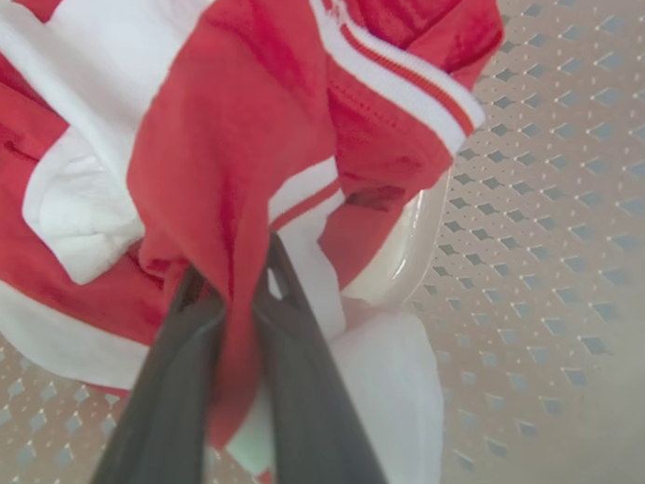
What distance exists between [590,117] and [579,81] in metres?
0.02

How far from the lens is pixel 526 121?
23.2 centimetres

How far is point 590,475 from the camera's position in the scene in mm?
174

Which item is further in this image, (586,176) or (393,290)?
(393,290)

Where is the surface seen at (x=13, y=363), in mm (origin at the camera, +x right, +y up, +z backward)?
(-128, -52, -176)

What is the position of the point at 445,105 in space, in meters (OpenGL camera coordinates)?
(0.037, 0.042, -0.146)

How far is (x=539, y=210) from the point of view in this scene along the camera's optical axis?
0.23 m

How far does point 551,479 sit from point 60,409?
18.6 cm

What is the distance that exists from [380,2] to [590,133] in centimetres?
11.0

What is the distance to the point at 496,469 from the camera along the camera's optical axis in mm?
187

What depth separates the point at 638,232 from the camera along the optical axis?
187mm

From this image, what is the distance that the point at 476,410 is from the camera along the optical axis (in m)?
0.21

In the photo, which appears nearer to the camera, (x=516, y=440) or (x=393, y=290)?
(x=516, y=440)

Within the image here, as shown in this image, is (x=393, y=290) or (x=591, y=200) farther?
(x=393, y=290)

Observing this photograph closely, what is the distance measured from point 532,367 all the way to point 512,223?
68mm

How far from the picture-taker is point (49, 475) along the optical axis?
0.499 ft

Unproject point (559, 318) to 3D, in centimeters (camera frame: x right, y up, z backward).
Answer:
(9.9, -3.2, -21.3)

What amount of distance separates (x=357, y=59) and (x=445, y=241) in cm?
16.1

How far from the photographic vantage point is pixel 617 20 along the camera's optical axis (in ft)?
0.60

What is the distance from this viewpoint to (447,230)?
27.6 centimetres

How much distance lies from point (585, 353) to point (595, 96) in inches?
4.08
